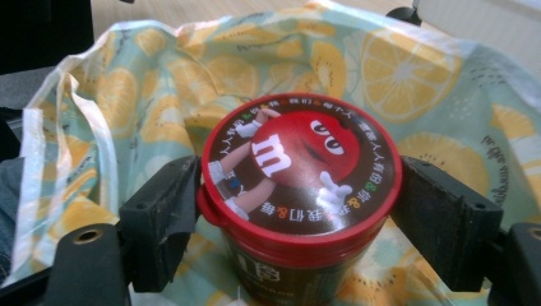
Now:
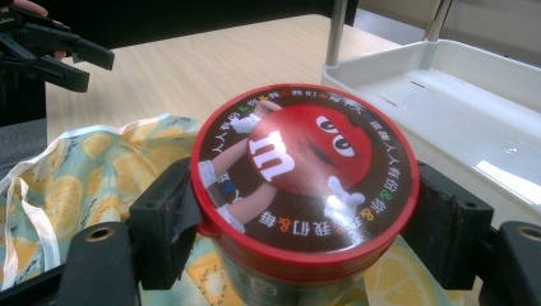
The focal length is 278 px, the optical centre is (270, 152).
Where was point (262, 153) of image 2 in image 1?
moved
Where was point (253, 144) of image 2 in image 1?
moved
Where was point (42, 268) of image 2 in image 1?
[98, 165]
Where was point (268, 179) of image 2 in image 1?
moved
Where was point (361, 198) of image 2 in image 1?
moved
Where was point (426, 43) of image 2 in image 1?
out of view
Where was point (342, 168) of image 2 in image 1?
moved
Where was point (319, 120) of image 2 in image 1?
moved
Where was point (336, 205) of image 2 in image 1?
moved
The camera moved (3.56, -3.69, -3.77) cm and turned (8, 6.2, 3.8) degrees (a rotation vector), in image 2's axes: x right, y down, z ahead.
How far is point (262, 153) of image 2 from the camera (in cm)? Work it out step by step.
In image 1: it moved, so can't triangulate
Depth ≈ 8.2 cm
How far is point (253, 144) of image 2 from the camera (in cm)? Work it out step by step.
In image 1: it moved, so can't triangulate
Depth ≈ 8.4 cm
